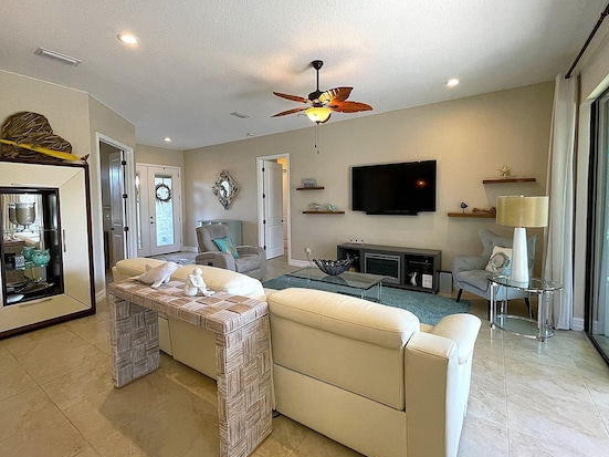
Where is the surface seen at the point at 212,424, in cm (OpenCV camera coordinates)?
(-55, 115, 178)

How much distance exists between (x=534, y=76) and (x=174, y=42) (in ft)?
12.6

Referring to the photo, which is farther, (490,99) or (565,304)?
(490,99)

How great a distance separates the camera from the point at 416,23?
2199 millimetres

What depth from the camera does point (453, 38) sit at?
2.42 m

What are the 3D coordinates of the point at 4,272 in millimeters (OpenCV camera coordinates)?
(-2889, 420, 2802)

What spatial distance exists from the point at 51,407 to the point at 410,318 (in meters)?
2.31

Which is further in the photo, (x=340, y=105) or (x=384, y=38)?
(x=340, y=105)

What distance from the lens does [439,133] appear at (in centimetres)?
422

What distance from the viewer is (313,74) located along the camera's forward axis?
3.10 meters

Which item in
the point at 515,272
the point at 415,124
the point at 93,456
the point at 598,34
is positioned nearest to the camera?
the point at 93,456

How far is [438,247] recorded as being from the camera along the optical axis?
4.40m

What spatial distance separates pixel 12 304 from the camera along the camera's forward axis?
2.84 m

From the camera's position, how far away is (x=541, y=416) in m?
1.85

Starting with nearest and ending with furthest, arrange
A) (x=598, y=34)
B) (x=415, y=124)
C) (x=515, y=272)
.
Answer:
(x=598, y=34) < (x=515, y=272) < (x=415, y=124)

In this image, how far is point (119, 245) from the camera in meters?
5.19

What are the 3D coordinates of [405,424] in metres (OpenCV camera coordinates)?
(0.43, 0.84, 1.31)

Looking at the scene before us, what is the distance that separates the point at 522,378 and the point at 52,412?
319cm

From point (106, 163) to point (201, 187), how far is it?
215 cm

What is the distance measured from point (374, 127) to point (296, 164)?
64.3 inches

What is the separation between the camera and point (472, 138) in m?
4.00

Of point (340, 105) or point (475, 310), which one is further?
point (475, 310)

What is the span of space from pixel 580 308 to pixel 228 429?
11.3 feet
